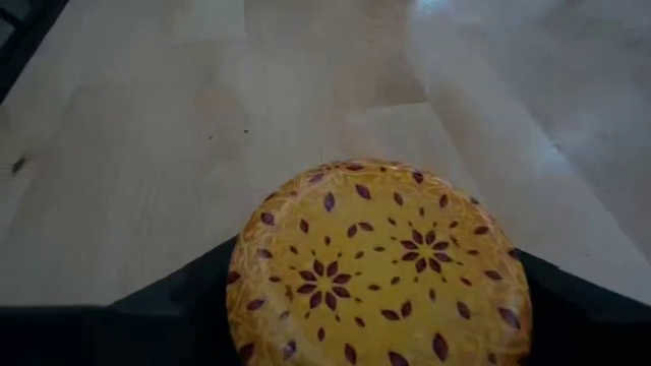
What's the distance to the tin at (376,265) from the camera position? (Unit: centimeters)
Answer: 6.8 centimeters.
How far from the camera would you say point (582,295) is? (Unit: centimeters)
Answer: 6.2 centimeters.
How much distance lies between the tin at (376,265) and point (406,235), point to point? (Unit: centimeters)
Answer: 1.0 centimeters.
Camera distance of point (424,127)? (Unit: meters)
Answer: 0.144 meters.
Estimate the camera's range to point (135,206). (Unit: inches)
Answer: 4.5 inches.
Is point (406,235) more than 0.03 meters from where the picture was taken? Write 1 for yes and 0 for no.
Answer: 1
